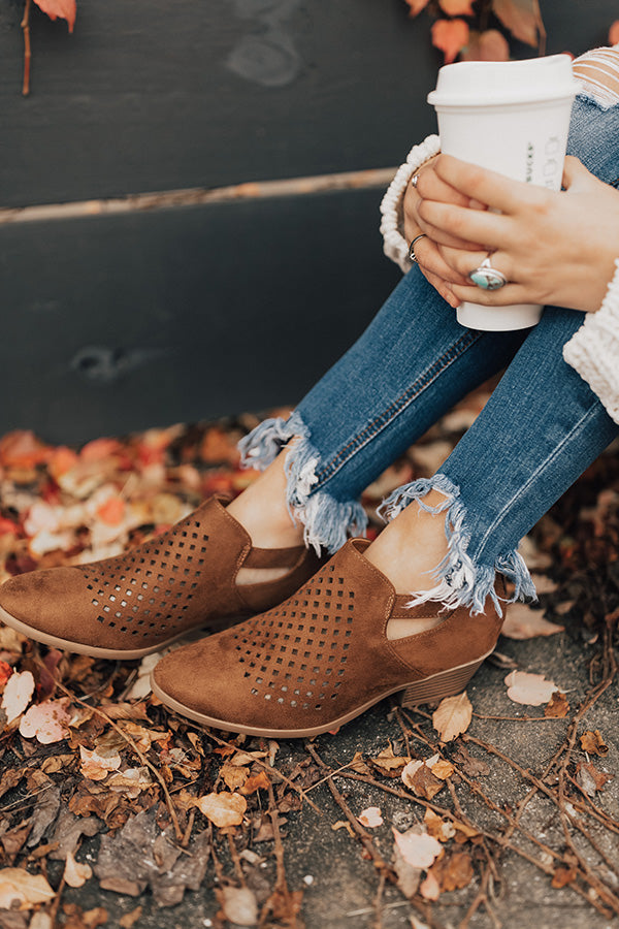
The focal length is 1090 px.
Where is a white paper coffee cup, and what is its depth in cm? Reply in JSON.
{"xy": [507, 137], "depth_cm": 67.3}
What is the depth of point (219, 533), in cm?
83.2
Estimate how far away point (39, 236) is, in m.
1.100
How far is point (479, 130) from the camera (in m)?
0.674
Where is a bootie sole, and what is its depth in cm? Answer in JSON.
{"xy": [404, 695], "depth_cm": 82.6}
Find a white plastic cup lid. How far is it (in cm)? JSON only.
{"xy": [505, 82], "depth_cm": 65.3}
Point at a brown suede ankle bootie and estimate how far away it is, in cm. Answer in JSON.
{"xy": [325, 657], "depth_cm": 78.0}
